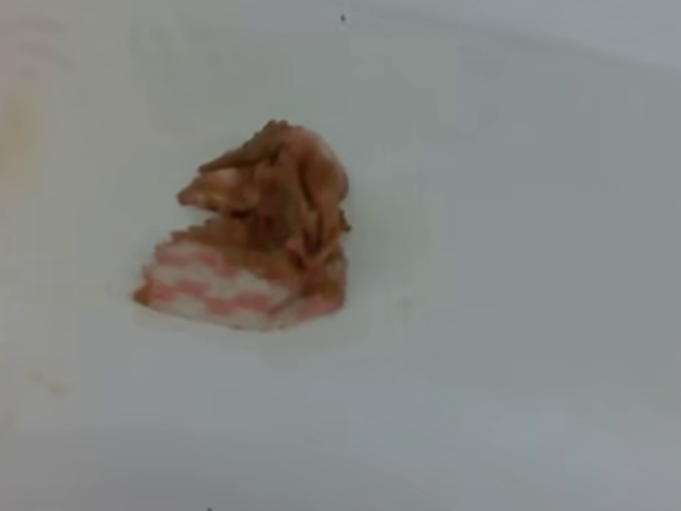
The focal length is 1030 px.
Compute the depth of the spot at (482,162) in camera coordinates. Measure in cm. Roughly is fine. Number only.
52
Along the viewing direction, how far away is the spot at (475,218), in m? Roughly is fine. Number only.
0.48
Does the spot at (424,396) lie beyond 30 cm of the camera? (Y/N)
Y
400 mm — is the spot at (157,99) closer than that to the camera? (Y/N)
N
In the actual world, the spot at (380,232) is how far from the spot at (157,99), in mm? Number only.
135
